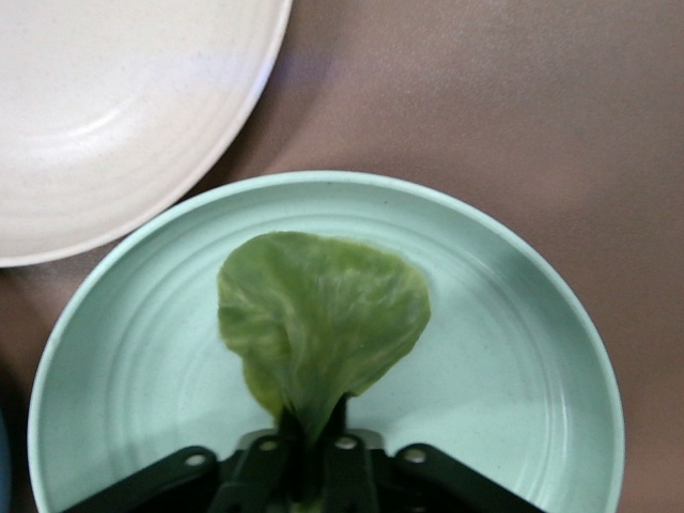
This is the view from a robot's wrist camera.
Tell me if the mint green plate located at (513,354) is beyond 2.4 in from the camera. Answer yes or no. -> Yes
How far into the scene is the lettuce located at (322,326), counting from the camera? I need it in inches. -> Approx. 5.3 in
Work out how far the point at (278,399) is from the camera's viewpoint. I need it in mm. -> Approx. 139 mm
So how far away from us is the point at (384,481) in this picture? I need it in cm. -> Approx. 10.7 cm
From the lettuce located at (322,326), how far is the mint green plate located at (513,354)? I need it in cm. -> Approx. 7.1 cm
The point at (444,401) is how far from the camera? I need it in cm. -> Approx. 15.3 cm
